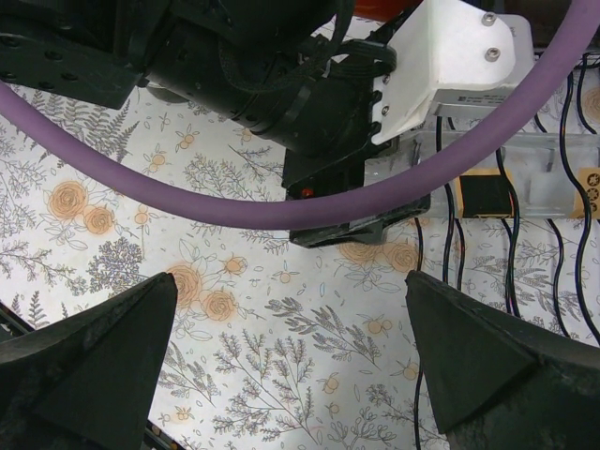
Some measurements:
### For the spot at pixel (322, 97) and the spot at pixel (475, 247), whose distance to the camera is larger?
the spot at pixel (475, 247)

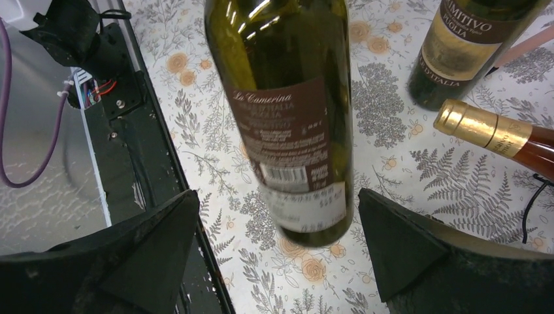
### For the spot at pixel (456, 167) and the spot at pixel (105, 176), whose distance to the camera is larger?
the spot at pixel (105, 176)

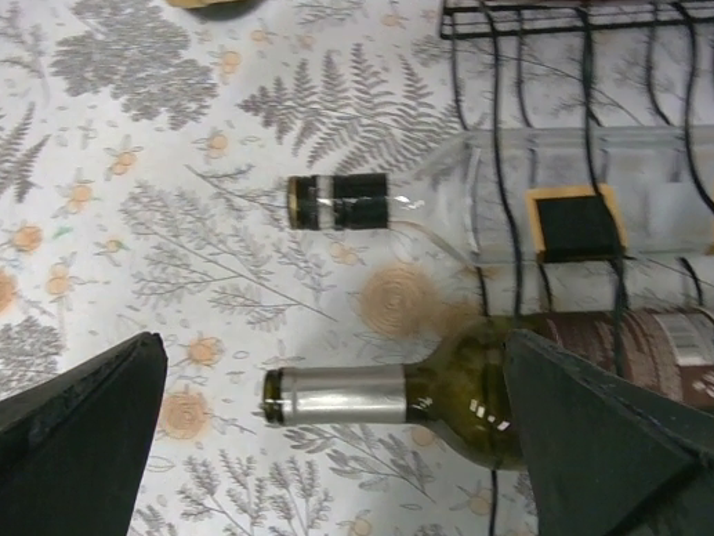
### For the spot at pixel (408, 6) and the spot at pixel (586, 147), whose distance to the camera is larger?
the spot at pixel (408, 6)

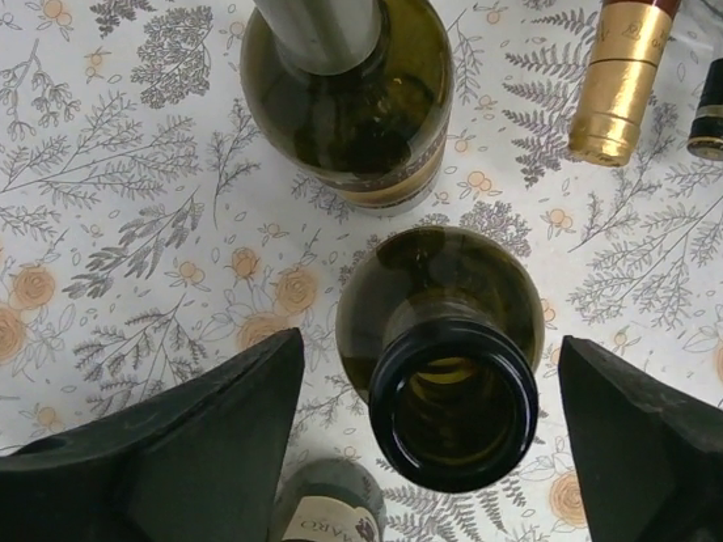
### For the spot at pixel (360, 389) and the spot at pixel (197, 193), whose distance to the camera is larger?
the spot at pixel (197, 193)

